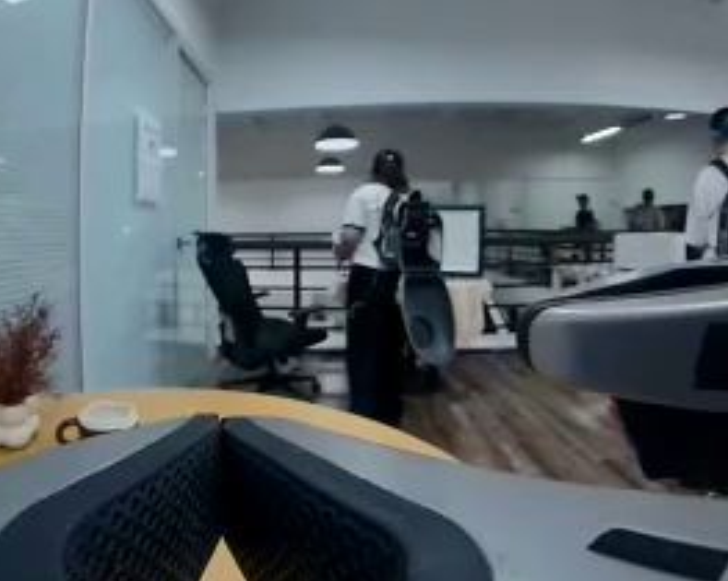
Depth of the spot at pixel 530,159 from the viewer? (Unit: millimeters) 4850 millimeters
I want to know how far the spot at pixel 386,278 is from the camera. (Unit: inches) 88.9 inches
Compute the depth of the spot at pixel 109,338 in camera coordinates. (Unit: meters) 1.466 meters
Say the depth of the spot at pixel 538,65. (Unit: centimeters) 318.9 centimeters
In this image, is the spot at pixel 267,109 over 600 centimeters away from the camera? No
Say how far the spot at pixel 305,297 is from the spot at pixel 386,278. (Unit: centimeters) 141.2 centimeters
